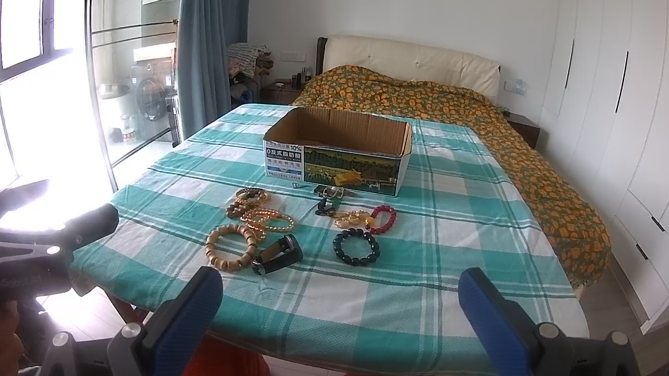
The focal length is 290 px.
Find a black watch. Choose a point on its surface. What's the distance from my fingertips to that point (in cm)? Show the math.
Where the fingertips would meet: pixel (341, 263), depth: about 12.9 cm
Black watch: pixel (278, 255), depth: about 39.6 cm
Ahead = object depth - fingertip depth = 39.6 - 12.9 = 26.7 cm
Right of the fingertips: about -8.6 cm
Down from the fingertips: about 6.7 cm
Distance = sqrt(ahead^2 + right^2 + down^2) = sqrt(26.7^2 + (-8.6)^2 + 6.7^2) = 28.8 cm
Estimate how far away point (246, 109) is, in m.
1.032
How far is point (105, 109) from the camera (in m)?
2.290
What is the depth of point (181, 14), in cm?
157.8
